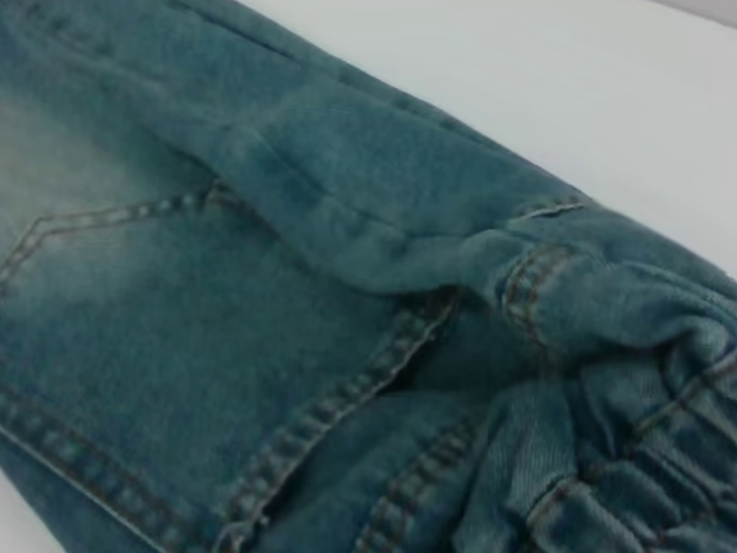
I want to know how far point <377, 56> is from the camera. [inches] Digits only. 14.2
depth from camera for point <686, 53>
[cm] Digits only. 34.0
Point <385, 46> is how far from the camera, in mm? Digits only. 364
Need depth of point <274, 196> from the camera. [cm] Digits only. 30.8
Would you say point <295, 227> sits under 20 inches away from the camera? yes
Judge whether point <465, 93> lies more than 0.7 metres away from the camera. no
